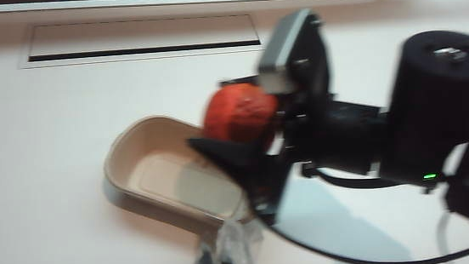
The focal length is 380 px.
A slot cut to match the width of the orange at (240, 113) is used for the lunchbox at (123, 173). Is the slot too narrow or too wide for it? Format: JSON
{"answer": "too narrow"}
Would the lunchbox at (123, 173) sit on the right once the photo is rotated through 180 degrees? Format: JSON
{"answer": "yes"}
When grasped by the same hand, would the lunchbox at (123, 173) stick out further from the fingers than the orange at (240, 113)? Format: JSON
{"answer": "yes"}
